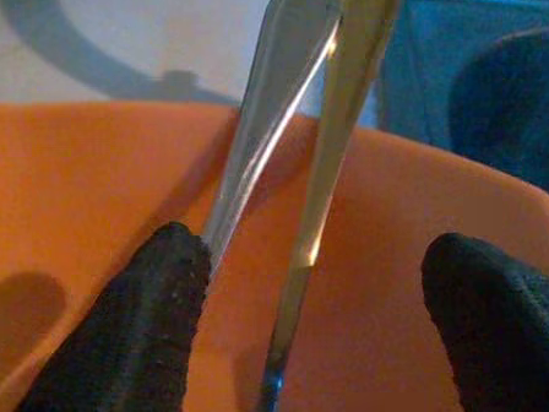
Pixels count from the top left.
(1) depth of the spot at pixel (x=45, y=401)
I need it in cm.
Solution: 5.8 centimeters
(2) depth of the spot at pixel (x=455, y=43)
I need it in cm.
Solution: 30.2 centimeters
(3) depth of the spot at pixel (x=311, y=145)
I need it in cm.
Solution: 12.1 centimeters
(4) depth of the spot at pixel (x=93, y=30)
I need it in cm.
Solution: 26.3 centimeters
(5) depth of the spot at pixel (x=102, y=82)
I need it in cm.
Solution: 23.7 centimeters
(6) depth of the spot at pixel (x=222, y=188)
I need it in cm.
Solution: 11.1 centimeters
